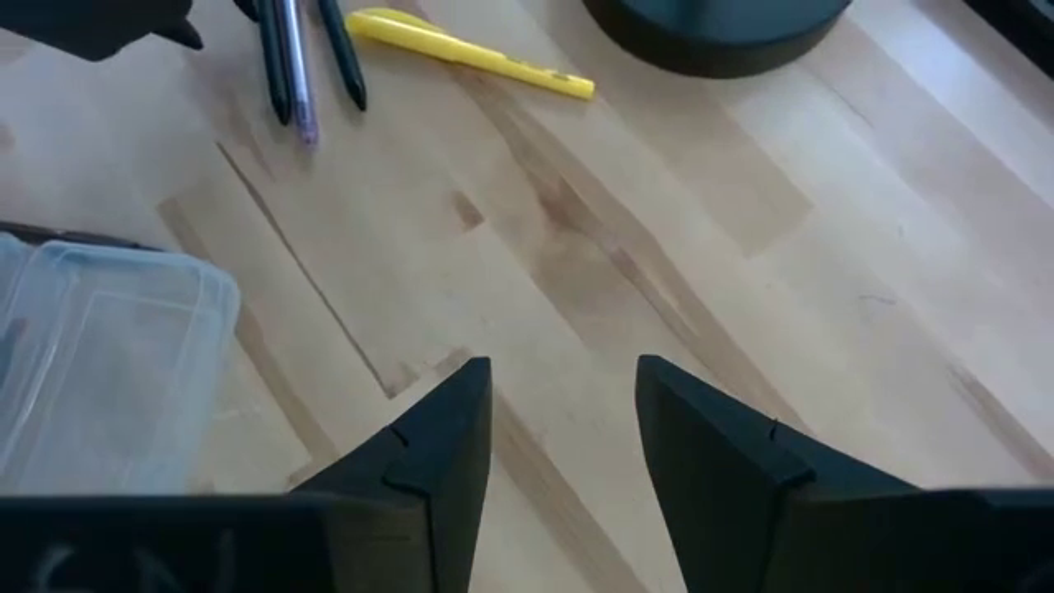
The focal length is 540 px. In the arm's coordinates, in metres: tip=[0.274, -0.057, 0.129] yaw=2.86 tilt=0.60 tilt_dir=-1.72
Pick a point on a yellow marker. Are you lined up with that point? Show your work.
Yellow marker: at (470, 55)
Spot straight below the gripper: (575, 406)
Offset right in the image ≈ -0.050 m
Offset up in the image ≈ 0.180 m
Image right, in the arm's axes = (cos(yaw), sin(yaw)) = (cos(2.86), sin(2.86)) = (-0.961, 0.278)
Image up, in the arm's axes = (-sin(yaw), cos(yaw)) = (-0.278, -0.961)
Move = offset right × image right + offset up × image up = -0.050 × (-0.961, 0.278) + 0.180 × (-0.278, -0.961) = (-0.002, -0.187) m
Goal = tip + move = (0.274, -0.057) + (-0.002, -0.187) = (0.272, -0.244) m
Distance to move = √((-0.002)² + (-0.187)²) = 0.187 m
Lined up (within 0.02 m)? 0.187 ≥ 0.02, so no
